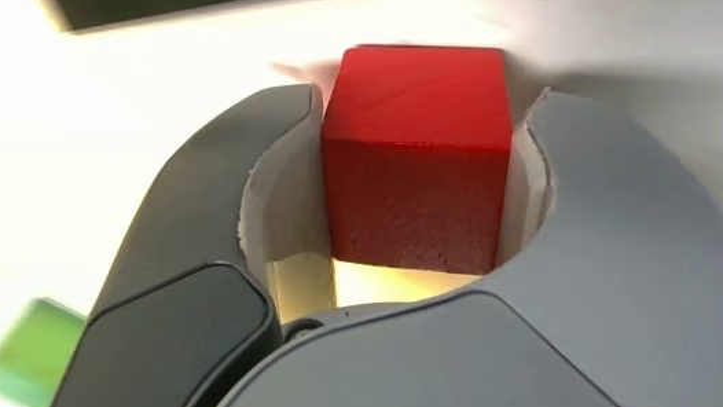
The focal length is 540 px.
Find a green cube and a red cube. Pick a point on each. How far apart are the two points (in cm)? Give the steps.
Green cube: pixel (32, 355), depth ≈ 27.2 cm
Red cube: pixel (415, 169), depth ≈ 11.1 cm
Gap across the image ≈ 19.7 cm
Depth gap = 27.2 - 11.1 = 16.1 cm
Distance = √(gap across the image² + depth gap²) = √(19.7² + 16.1²) = 25.4 cm
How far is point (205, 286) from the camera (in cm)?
7.2
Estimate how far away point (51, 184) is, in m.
0.22
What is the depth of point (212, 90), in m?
0.17
